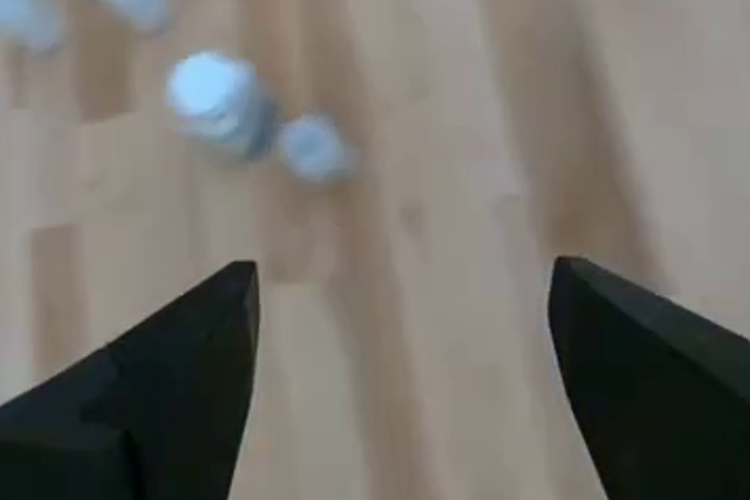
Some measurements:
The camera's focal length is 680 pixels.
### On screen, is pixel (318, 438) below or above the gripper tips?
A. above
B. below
B.

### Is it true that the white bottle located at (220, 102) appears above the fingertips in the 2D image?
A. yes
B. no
A.

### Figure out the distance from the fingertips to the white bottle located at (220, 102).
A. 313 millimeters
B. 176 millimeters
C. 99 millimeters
A.

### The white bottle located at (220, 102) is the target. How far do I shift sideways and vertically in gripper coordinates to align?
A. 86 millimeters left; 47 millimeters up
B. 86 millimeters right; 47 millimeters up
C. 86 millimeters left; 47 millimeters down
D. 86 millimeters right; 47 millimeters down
C.

